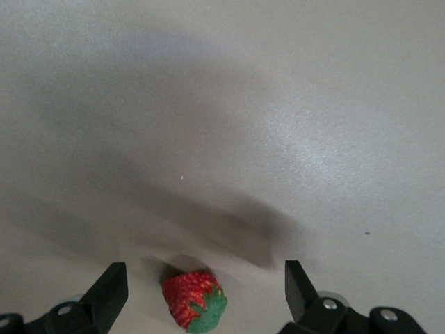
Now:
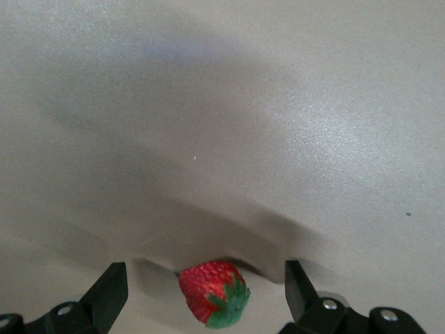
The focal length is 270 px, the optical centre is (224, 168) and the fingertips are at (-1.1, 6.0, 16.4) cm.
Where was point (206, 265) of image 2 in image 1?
[188, 275]
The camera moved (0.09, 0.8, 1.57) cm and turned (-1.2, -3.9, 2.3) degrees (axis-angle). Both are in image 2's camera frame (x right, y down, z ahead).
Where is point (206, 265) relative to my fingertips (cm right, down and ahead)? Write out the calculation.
Same point in image 1: (188, 275)
Lens distortion: small
Corrected for the turn = (188, 275) rotated by (1.2, 3.9, -2.3) degrees = (211, 269)
Parallax in x = 211 - 206 = 5 px, too small to triangulate
Depth by eye ≈ 14.0 cm
Right of the camera = (x - centre x) · depth / focal length = (206 - 224) · 14.0 / 270 = -0.9 cm
Down from the camera = (y - centre y) · depth / focal length = (265 - 168) · 14.0 / 270 = 5.0 cm
Offset = (right, down, depth) - fingertips = (-0.9, 5.0, 14.0) - (-1.1, 6.0, 16.4) = (0.2, -1.0, -2.4) cm
Between the fingers? maybe
